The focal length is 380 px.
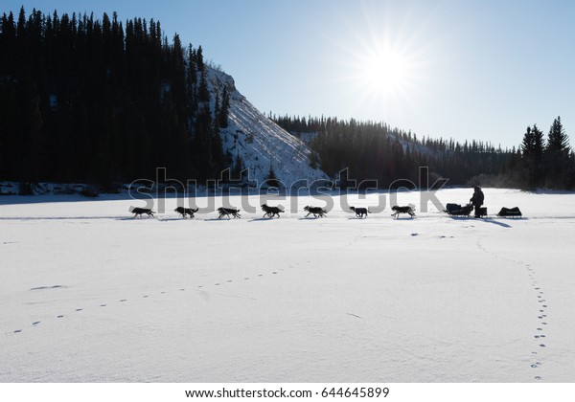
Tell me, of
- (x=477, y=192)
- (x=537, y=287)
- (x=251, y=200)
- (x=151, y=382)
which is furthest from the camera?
(x=251, y=200)

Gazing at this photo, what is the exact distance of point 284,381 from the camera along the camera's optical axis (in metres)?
3.22

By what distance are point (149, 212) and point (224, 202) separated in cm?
1755

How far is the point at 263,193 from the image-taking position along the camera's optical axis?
69250 mm

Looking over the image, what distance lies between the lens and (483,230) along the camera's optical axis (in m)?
15.8

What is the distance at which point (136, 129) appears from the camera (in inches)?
2773

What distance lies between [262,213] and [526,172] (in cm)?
6156

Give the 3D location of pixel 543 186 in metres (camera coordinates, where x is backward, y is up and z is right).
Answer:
(-65.88, 2.59, 44.63)

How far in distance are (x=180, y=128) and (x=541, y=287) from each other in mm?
74938

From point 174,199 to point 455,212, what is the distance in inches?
1294

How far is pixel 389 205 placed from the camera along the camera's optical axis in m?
35.3

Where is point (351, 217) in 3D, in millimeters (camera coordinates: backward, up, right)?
(-22859, -1013, 3850)

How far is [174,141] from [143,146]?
7917 millimetres

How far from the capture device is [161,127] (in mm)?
75000

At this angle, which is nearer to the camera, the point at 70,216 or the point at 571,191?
the point at 70,216

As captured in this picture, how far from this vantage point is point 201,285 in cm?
644

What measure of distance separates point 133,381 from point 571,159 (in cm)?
8138

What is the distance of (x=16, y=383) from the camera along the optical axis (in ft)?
10.3

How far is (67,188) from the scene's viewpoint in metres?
49.3

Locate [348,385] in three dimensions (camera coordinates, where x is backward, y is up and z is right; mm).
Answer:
(-3170, -1545, 510)

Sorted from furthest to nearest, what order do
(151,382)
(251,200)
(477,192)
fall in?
(251,200) → (477,192) → (151,382)

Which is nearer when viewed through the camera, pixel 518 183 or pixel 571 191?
pixel 571 191

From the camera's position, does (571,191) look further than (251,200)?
Yes
